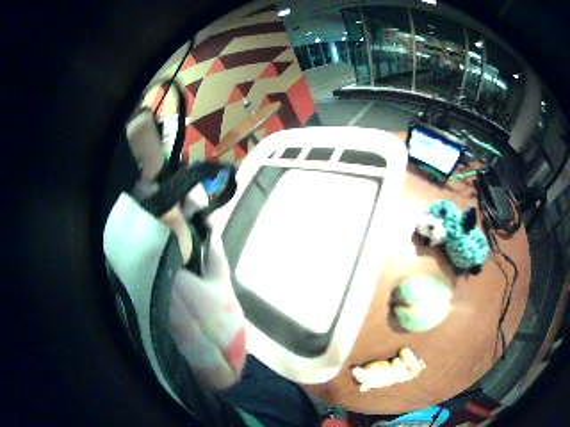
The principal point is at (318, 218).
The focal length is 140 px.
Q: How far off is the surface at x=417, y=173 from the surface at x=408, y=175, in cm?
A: 2.6 centimeters
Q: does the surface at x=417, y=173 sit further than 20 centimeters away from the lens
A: Yes
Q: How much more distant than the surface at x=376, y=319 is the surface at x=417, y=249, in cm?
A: 2.8 centimeters
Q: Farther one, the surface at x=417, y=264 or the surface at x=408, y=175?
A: The surface at x=408, y=175
